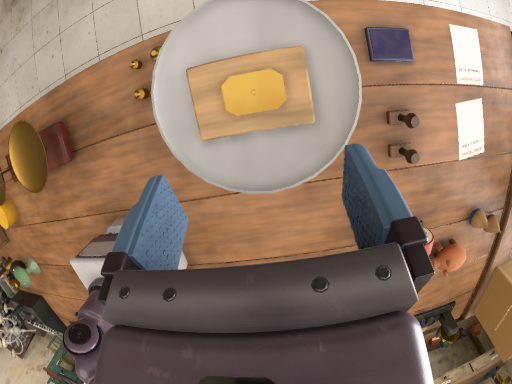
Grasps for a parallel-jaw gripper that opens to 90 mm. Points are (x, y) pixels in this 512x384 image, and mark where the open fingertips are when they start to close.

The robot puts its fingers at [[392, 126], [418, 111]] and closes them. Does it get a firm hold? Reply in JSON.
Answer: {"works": true}

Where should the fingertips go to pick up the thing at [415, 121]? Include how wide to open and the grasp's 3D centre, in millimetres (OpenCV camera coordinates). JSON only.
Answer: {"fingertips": [[403, 131], [408, 106]], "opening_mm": 50, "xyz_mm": [285, -138, 386]}

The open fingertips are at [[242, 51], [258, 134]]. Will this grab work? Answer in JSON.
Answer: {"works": true}

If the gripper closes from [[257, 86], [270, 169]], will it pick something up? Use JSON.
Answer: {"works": false, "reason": "finger_hits_object"}

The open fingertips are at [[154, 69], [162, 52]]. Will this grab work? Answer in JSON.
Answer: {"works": false, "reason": "misses"}

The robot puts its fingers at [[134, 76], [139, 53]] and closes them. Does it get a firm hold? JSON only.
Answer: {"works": true}

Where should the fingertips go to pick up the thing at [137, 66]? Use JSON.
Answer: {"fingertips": [[137, 53], [139, 76]]}

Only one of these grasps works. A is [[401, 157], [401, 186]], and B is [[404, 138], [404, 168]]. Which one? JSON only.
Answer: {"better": "B", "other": "finger_hits_object"}

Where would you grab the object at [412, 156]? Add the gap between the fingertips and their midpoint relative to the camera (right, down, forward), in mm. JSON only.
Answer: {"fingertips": [[406, 166], [407, 139]], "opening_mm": 57, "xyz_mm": [298, -76, 412]}

